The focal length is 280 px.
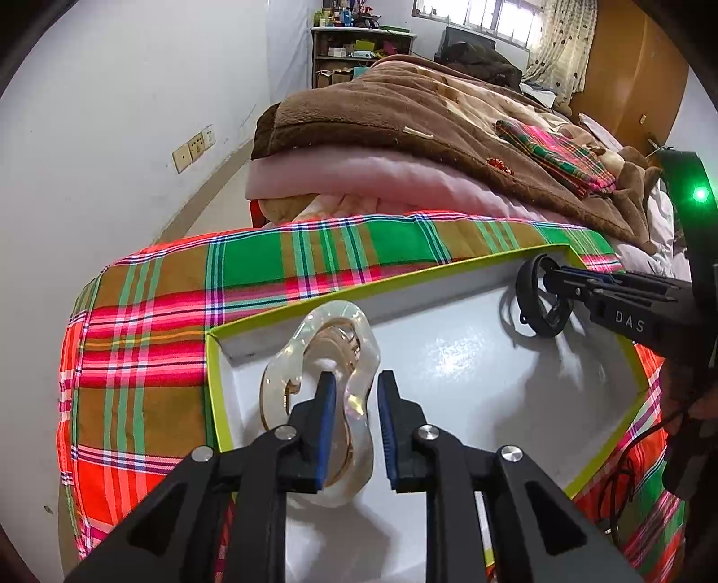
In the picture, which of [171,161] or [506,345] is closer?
[506,345]

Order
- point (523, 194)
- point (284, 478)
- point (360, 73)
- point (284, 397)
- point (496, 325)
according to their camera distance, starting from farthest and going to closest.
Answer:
point (360, 73) → point (523, 194) → point (496, 325) → point (284, 397) → point (284, 478)

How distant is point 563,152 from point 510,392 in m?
0.78

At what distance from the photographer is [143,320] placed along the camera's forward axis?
6.01 inches

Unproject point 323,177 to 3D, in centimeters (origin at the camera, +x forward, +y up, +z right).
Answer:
(31.8, 16.4, -4.0)

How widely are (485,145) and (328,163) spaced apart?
0.32 m

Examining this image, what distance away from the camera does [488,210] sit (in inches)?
12.90

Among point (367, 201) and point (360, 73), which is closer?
point (367, 201)

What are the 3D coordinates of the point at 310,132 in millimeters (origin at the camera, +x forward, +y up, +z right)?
(294, 220, -55)

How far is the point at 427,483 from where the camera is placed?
0.06 meters

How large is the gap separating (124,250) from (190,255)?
0.74m

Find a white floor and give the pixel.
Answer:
[449,359]

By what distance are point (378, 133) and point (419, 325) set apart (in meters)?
0.26

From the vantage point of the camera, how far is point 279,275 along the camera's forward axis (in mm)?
178

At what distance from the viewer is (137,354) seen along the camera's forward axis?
140 millimetres

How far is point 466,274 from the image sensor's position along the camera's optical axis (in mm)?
166

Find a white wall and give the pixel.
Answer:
(112, 134)

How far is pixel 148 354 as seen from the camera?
0.462 feet

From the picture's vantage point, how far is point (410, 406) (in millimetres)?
93
